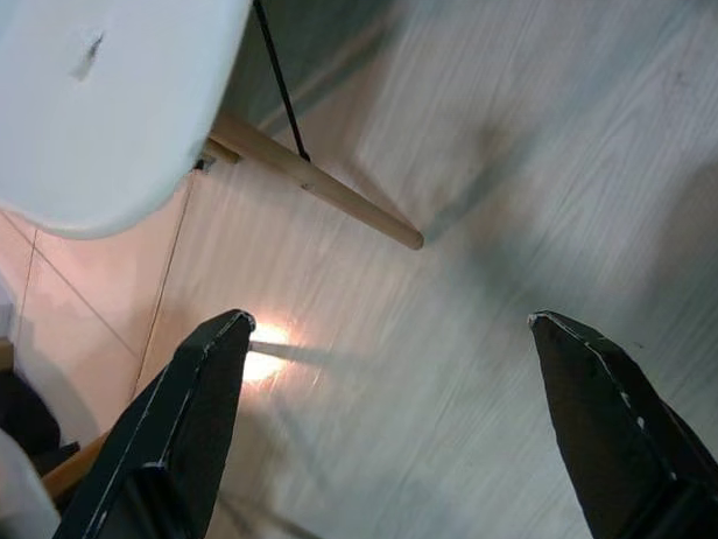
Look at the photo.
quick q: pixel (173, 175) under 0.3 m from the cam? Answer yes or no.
yes
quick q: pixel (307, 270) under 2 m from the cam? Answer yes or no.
yes
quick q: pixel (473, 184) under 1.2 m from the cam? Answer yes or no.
yes
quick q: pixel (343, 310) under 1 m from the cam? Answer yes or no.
yes
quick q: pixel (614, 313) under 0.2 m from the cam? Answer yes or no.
no
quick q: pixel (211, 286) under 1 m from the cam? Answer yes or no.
yes
